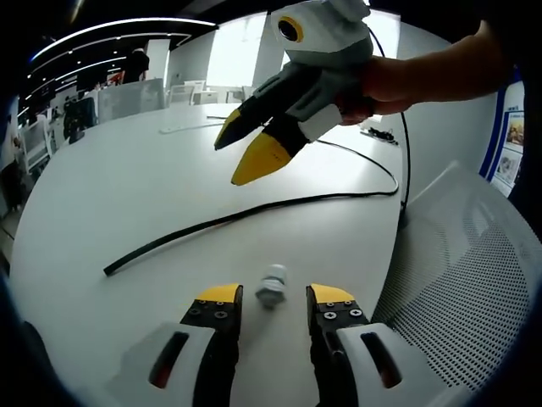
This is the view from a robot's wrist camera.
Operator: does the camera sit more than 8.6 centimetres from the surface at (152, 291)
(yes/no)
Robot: yes
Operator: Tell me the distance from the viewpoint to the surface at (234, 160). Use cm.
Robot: It's 32.6 centimetres away.
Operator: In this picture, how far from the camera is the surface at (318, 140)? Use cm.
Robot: Estimated at 58.5 centimetres.
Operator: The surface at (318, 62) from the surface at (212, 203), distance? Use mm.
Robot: Somewhere around 193 millimetres.
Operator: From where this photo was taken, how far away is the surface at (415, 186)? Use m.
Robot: The depth is 1.794 metres.
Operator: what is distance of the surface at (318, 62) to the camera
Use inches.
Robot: 4.4 inches from the camera.
